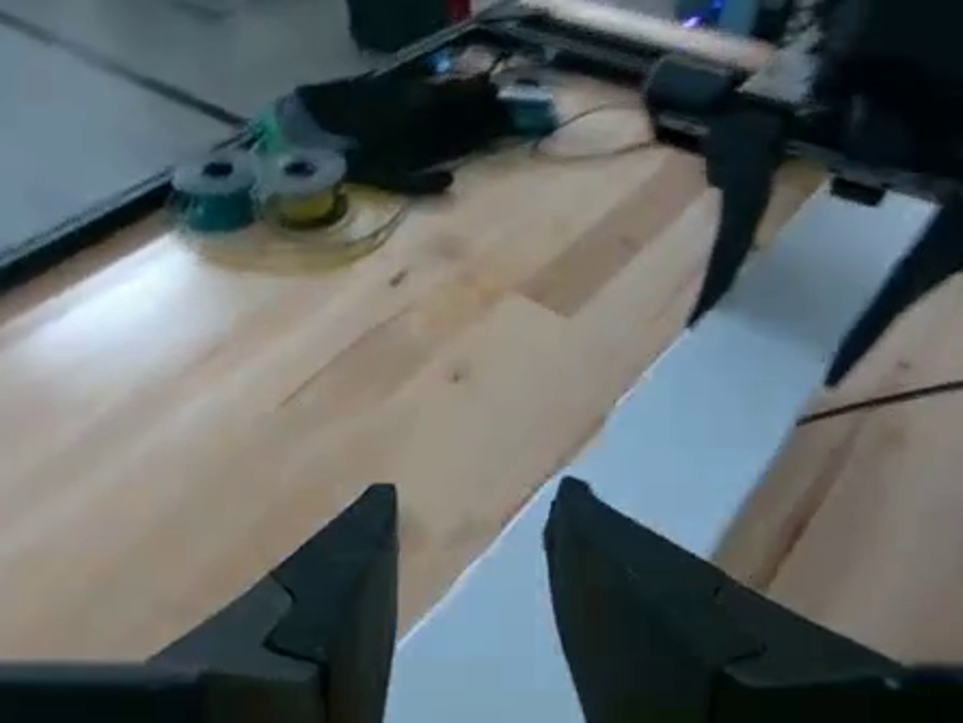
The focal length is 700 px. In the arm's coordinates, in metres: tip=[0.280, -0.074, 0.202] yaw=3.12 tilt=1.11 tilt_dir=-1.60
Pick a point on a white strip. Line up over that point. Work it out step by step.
White strip: pixel (486, 719)
Spot straight below the gripper: (440, 710)
Offset right in the image ≈ 0.012 m
Offset up in the image ≈ -0.003 m
Image right, in the arm's axes = (cos(yaw), sin(yaw)) = (cos(3.12), sin(3.12)) = (-1.000, 0.022)
Image up, in the arm's axes = (-sin(yaw), cos(yaw)) = (-0.022, -1.000)
Move = offset right × image right + offset up × image up = 0.012 × (-1.000, 0.022) + (-0.003) × (-0.022, -1.000) = (-0.012, 0.003) m
Goal = tip + move = (0.280, -0.074) + (-0.012, 0.003) = (0.268, -0.071) m
Distance to move = √((-0.012)² + 0.003²) = 0.012 m
Already lined up (within 0.02 m)? 0.012 < 0.02, so yes
